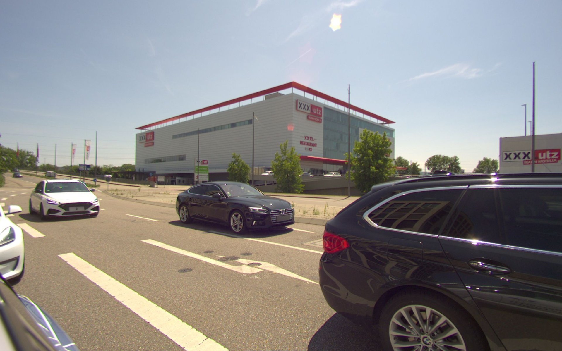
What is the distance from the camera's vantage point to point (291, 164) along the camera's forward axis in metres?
41.9

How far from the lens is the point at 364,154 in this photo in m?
33.1

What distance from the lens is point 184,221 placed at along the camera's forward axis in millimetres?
9645

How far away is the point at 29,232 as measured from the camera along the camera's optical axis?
321 inches

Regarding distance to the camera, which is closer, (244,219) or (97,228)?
(244,219)

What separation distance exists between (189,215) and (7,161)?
92697mm

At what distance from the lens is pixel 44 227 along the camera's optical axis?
9.14m

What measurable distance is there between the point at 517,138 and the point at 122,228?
35.8 metres

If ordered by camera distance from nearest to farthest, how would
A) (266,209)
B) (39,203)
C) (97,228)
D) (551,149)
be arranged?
(266,209) → (97,228) → (39,203) → (551,149)

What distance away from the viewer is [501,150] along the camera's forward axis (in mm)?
30286

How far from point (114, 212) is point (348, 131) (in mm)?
23582

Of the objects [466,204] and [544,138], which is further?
[544,138]

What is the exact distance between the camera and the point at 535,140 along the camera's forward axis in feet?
93.1

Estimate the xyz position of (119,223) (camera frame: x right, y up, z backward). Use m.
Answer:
(-5.38, -1.62, -10.01)

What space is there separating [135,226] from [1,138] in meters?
70.1

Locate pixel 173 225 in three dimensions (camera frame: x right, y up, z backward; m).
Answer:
(-3.35, -1.59, -9.43)

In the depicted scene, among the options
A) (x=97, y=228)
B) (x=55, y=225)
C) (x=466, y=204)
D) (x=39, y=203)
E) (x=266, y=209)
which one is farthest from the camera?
(x=39, y=203)

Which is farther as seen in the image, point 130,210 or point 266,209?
point 130,210

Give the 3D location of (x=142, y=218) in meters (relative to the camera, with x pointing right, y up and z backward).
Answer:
(-5.23, -1.65, -11.42)

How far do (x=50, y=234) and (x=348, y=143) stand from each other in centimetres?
2683

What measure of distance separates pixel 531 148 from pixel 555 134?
2036 mm

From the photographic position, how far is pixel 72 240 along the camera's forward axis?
276 inches

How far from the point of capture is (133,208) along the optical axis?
51.3ft
